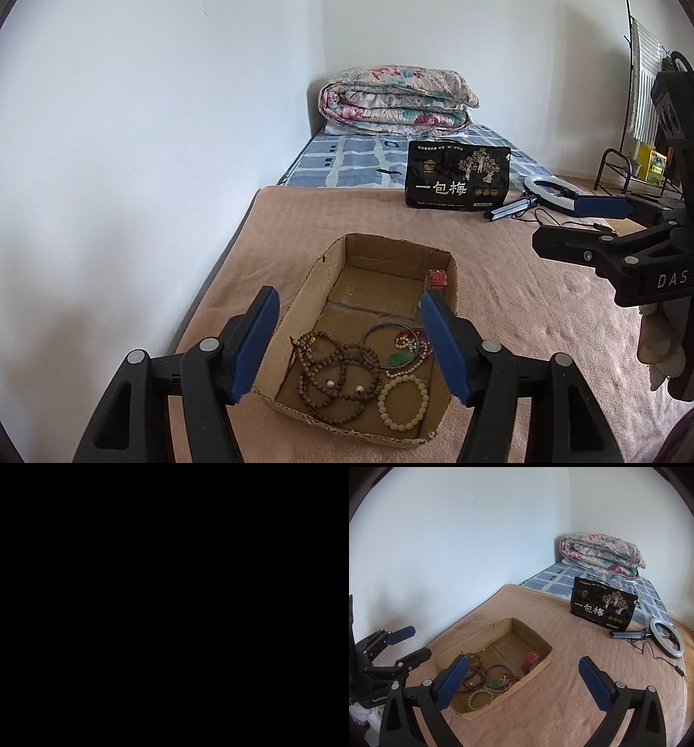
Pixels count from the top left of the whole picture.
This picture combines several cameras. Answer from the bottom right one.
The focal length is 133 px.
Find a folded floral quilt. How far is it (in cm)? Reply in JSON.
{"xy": [601, 555], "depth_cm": 83.4}
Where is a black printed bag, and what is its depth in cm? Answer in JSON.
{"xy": [604, 605], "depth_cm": 39.1}
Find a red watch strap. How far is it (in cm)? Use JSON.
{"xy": [530, 659], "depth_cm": 27.3}
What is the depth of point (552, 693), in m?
0.262
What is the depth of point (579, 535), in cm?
84.0
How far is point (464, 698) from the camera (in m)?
0.249
